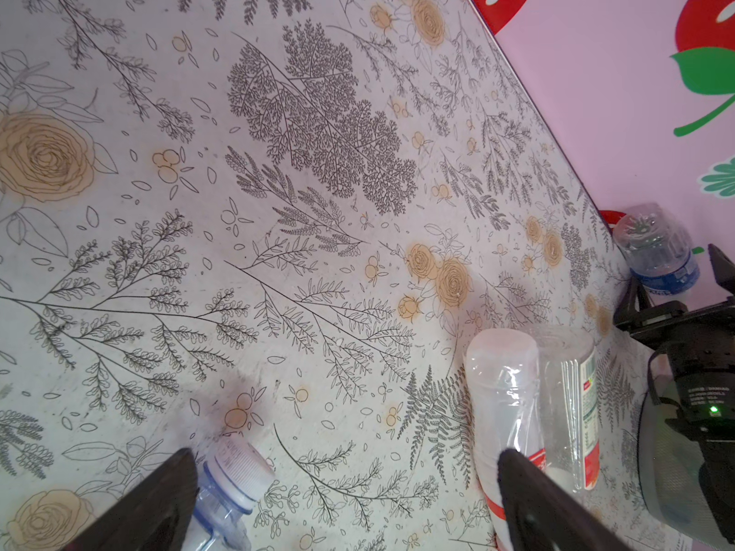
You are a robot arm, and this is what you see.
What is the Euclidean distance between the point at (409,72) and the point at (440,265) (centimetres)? 15.7 cm
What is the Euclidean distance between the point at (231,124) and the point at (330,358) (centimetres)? 15.6 cm
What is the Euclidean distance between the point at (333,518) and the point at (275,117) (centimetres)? 25.9 cm
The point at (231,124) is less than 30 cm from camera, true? yes
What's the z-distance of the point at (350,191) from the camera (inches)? 9.2 in
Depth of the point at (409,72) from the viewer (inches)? 10.8 in
